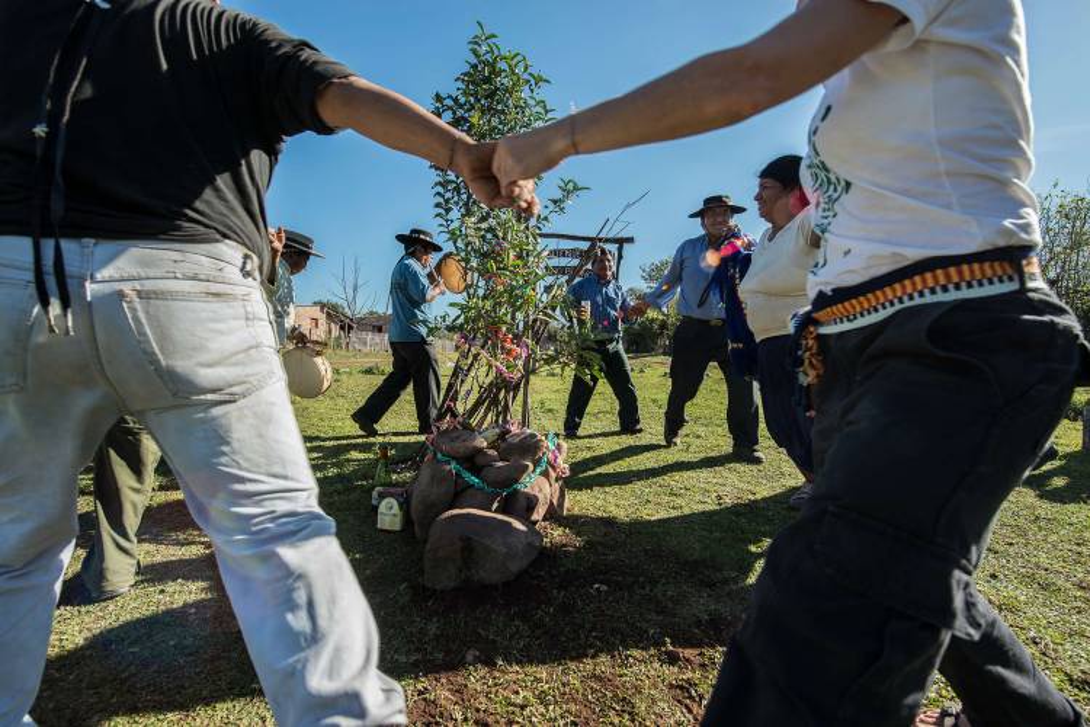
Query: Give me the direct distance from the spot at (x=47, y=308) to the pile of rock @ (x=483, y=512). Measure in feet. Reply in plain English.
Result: Straight-line distance, the spot at (x=47, y=308) to the pile of rock @ (x=483, y=512): 5.7 feet.
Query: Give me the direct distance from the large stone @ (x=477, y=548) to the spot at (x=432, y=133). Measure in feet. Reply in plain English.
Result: Straight-line distance, the large stone @ (x=477, y=548) to the spot at (x=432, y=133): 5.1 feet.
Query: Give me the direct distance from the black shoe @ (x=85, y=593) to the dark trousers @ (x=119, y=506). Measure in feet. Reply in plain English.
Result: Straight-line distance, the black shoe @ (x=85, y=593) to the dark trousers @ (x=119, y=506): 1.1 feet.
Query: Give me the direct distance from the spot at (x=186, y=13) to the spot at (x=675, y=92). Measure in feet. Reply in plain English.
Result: Straight-line distance, the spot at (x=186, y=13) to the spot at (x=675, y=92): 3.8 feet.
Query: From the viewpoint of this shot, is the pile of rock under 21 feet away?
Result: yes
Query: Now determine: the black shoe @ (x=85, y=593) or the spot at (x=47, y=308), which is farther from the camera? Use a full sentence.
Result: Of the black shoe @ (x=85, y=593) and the spot at (x=47, y=308), the more distant from the viewpoint is the black shoe @ (x=85, y=593).
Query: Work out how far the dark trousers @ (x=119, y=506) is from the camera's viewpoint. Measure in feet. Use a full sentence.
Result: The distance between the lens and the dark trousers @ (x=119, y=506) is 9.3 feet.
